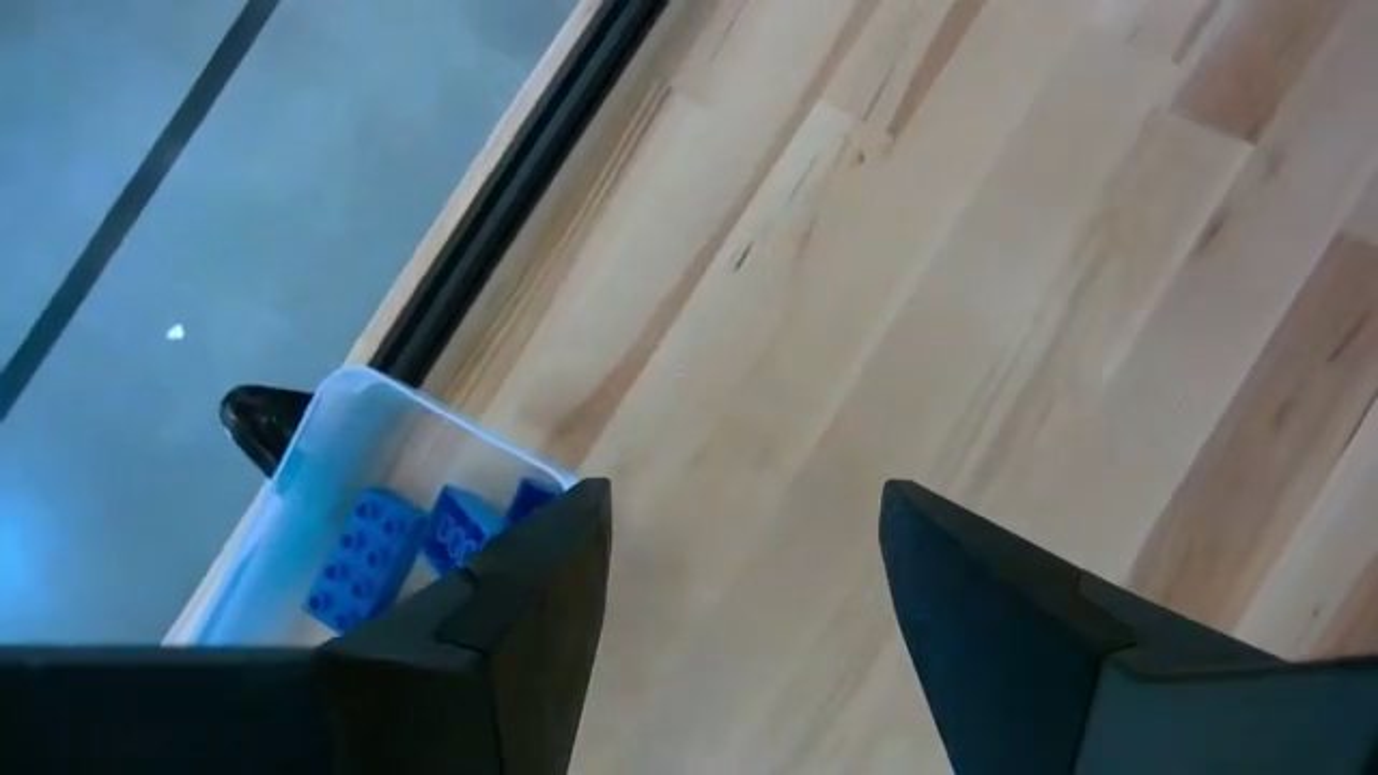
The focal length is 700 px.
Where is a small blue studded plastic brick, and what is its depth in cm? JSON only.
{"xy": [356, 588], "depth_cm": 32.1}
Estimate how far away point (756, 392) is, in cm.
32.6
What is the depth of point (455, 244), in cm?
34.1
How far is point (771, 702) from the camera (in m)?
0.308
